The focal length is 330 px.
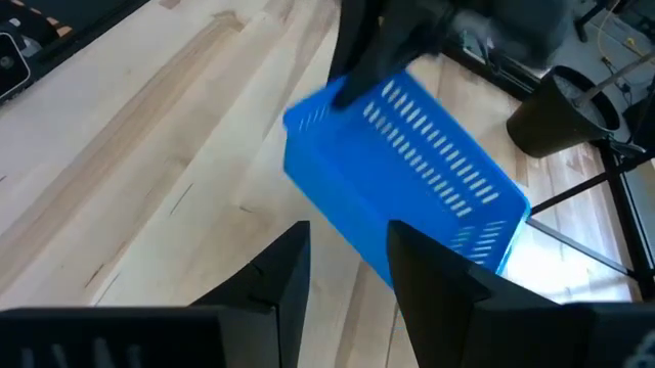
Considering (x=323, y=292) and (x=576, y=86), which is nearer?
(x=323, y=292)

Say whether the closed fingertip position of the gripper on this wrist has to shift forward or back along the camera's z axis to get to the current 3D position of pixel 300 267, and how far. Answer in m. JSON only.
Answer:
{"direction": "back", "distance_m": 0.027}

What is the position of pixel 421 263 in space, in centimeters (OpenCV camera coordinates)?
(2.2, 1.8, 7.8)

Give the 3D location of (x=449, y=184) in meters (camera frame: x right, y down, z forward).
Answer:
(0.095, 0.001, 0.257)

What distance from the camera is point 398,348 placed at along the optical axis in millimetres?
284

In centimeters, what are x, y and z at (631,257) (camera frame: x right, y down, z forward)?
(44.2, 10.6, 47.9)

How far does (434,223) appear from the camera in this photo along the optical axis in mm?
258

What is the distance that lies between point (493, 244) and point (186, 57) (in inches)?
13.24

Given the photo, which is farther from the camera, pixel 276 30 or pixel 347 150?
pixel 276 30

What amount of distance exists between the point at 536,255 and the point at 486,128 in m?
0.199

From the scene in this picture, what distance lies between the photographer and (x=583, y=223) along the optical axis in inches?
18.89

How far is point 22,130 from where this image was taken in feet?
0.835

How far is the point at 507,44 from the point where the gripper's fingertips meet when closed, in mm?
142

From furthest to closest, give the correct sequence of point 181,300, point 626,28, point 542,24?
point 626,28 → point 181,300 → point 542,24

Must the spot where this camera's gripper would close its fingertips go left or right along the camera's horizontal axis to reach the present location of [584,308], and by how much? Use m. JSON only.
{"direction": "right", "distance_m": 0.018}

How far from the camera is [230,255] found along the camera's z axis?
26.9 centimetres

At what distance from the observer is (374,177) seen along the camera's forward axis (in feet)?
0.843

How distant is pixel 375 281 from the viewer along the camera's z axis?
30.7 cm

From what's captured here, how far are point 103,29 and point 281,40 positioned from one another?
193mm

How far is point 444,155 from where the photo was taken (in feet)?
0.824

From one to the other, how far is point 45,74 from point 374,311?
1.136 feet

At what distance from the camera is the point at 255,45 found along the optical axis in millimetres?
403

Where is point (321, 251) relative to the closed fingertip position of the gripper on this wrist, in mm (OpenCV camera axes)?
(-14, 43, 192)

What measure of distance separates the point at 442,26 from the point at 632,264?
508mm

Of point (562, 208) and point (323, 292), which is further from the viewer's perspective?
point (562, 208)

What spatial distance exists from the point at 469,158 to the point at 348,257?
136 millimetres

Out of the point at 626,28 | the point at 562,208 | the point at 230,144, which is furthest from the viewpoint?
the point at 626,28
